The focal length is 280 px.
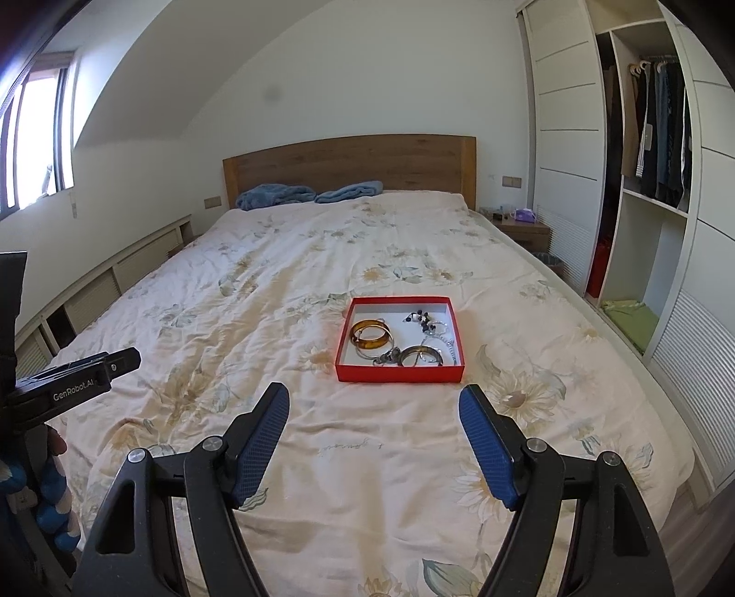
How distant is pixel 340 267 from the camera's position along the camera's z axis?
85.1 centimetres

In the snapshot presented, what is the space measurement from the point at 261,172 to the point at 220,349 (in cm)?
174.7

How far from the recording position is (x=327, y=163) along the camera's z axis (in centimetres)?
175.7

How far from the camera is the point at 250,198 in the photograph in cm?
152.6

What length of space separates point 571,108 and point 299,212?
1.814m

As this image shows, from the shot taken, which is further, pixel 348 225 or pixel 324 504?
pixel 348 225

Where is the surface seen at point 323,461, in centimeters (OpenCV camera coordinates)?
(-6.6, 18.9, 32.5)

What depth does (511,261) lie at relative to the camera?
0.836 m

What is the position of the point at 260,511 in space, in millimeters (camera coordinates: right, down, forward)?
(-132, 230, 251)

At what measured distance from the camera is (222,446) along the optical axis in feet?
0.228

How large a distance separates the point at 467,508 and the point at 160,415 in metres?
0.486

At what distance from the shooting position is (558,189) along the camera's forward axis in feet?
4.803

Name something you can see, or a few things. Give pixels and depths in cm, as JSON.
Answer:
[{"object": "cream flower-print cover", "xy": [321, 256], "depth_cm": 93.9}]

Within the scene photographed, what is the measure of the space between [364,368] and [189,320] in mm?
490

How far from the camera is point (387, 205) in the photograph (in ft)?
4.866

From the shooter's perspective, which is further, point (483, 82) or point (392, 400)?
point (483, 82)

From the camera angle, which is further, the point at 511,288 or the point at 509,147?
the point at 509,147

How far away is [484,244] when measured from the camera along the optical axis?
1001mm
